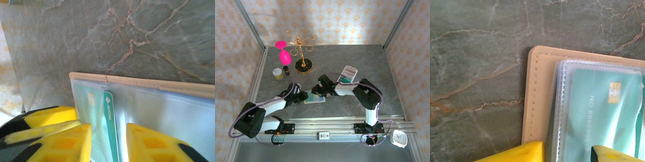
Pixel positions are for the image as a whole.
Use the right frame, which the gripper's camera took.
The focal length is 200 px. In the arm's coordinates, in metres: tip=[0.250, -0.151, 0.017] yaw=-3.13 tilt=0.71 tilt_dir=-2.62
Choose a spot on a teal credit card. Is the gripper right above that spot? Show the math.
Teal credit card: at (607, 108)
Going straight down, the gripper lands at: (566, 156)
Gap right in the image: about 0.023 m
Gap up in the image: about 0.021 m
Image right, in the arm's axes = (cos(yaw), sin(yaw)) = (cos(-3.13), sin(-3.13)) = (-1.000, -0.012)
Image up, in the arm's axes = (-sin(yaw), cos(yaw)) = (0.012, -1.000)
Move = gap right * image right + gap up * image up = 0.023 * (-1.000, -0.012) + 0.021 * (0.012, -1.000) = (-0.023, -0.021) m
New position = tip + move = (0.250, -0.151) + (-0.023, -0.021) = (0.227, -0.172) m
Length of the move = sqrt((-0.023)^2 + (-0.021)^2) = 0.031 m
Lined up (within 0.02 m)? 0.031 >= 0.02, so no
